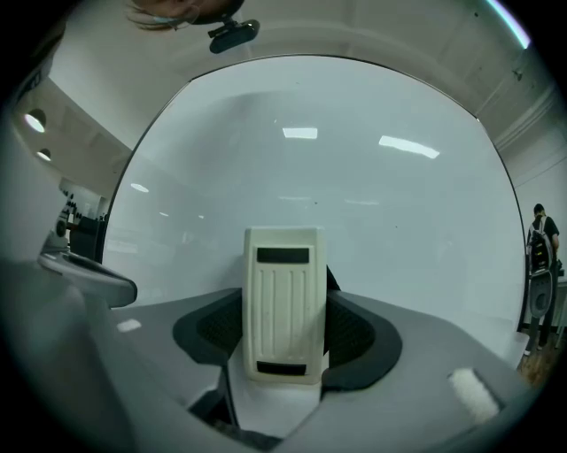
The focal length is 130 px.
Query: Between point 304,183 and point 281,321, what's closest to the camera?
Result: Point 281,321.
Query: Checking: how far is point 185,126 from my camera right now?
Result: Approx. 213 millimeters.
Query: Is point 275,327 at less than 37 millimeters from the camera? (yes/no)
Result: No.
Query: I want to know how far point 163,191 is from the camera.
Result: Approx. 182 millimeters.
